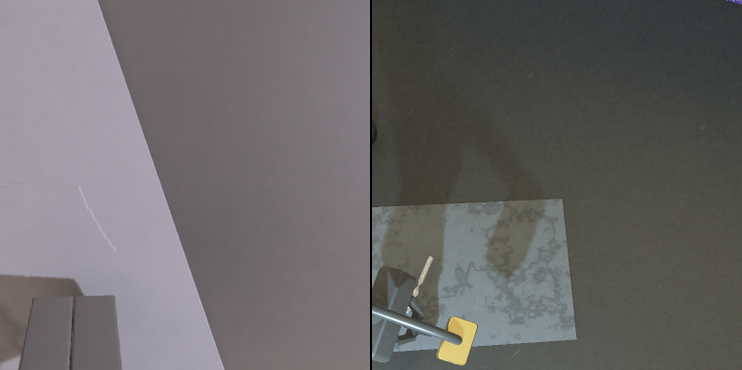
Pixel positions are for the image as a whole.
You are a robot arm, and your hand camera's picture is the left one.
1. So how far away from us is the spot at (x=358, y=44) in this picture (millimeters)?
approx. 105mm
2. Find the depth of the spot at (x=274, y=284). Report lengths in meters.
approx. 0.122m
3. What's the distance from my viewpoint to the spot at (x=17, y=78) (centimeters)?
approx. 11.0cm
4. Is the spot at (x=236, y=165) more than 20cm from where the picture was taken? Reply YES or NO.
NO
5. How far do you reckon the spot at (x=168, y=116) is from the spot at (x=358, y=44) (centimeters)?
approx. 4.0cm
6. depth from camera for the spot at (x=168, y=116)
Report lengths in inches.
approx. 4.4in
